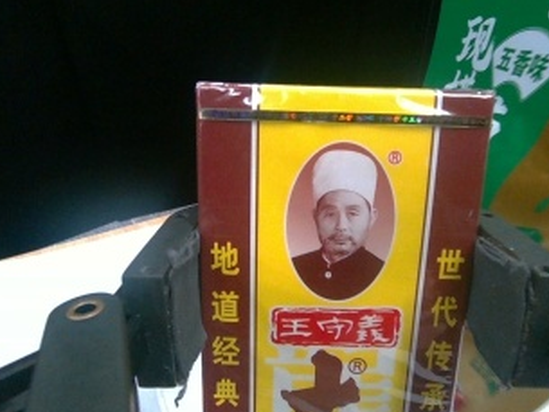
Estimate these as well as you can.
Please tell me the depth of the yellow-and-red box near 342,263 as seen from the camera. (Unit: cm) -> 8.6 cm
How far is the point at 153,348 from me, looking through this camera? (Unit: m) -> 0.072 m
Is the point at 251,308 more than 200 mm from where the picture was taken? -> nope
